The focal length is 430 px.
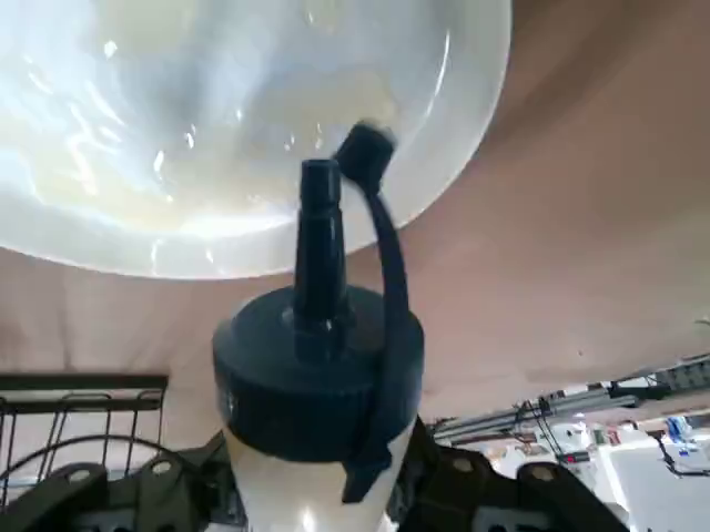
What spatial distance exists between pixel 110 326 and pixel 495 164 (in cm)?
27.3

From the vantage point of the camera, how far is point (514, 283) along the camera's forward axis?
30.6 cm

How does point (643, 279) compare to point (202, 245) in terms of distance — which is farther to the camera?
point (643, 279)

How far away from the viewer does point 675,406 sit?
58.74 inches

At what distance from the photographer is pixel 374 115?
0.141 meters

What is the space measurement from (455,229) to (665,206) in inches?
4.53

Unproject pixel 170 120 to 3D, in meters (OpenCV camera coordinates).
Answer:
(-0.059, -0.048, 0.135)

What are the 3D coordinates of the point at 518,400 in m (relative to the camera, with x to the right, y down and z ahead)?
(0.337, 0.275, 0.900)

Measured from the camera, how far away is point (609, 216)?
0.234 meters

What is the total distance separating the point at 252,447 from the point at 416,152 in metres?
0.103

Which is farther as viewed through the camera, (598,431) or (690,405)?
(598,431)

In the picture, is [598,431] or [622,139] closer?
[622,139]

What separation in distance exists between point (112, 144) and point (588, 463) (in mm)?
1815

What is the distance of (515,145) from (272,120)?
0.321ft

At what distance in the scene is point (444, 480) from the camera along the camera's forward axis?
0.100 metres

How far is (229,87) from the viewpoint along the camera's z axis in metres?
0.125

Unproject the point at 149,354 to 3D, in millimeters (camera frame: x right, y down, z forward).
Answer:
(-179, 71, 364)

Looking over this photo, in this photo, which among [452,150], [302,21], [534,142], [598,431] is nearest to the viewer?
[302,21]

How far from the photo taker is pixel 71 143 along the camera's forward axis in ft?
0.454

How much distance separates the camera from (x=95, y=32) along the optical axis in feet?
0.354

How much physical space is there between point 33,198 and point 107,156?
35mm

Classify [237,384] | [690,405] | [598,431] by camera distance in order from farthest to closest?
[598,431]
[690,405]
[237,384]

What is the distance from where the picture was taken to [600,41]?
0.436 ft
